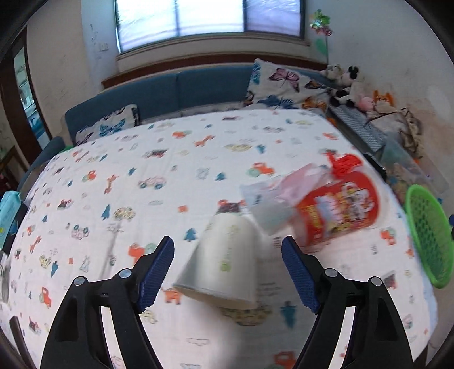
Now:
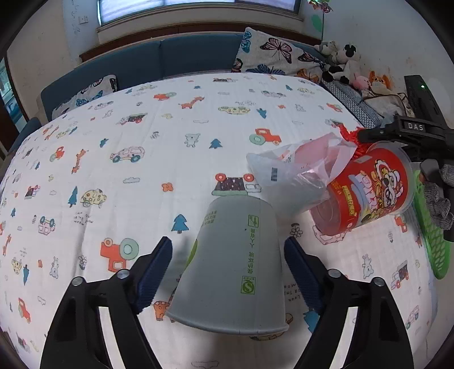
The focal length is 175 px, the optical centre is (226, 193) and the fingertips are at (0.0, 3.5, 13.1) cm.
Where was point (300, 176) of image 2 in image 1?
[273, 199]
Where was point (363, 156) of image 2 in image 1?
[337, 180]
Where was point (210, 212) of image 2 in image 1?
[207, 224]
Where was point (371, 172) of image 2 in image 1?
[337, 193]
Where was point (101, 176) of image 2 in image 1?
[130, 198]
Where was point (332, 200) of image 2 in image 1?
[300, 217]
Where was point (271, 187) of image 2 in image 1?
[254, 208]
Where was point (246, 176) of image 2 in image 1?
[242, 201]
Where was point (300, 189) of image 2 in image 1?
[273, 209]
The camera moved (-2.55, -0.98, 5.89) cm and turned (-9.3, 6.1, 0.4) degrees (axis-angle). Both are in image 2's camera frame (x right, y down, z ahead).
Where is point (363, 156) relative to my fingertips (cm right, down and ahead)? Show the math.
Same point in image 1: (337, 180)
Lens distortion: too large to triangulate
Depth by eye ≈ 13.1 cm
Right of the camera ≈ 13.6 cm
Down from the camera ≈ -3.6 cm
From the fingertips = (right, down, depth) - fingertips = (13.6, -3.6, 13.1) - (0.0, 3.5, 13.1) = (13.6, -7.1, 0.0) cm
Between the fingers? no
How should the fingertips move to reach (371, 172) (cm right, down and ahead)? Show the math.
Same point in image 1: (337, 193)
Lens distortion: too large to triangulate
Depth by eye ≈ 11.5 cm
Right of the camera ≈ 12.9 cm
Down from the camera ≈ -1.8 cm
From the fingertips = (right, down, depth) - fingertips = (12.9, -1.8, 11.5) - (0.0, 3.5, 13.1) = (12.9, -5.3, -1.6) cm
Between the fingers? no
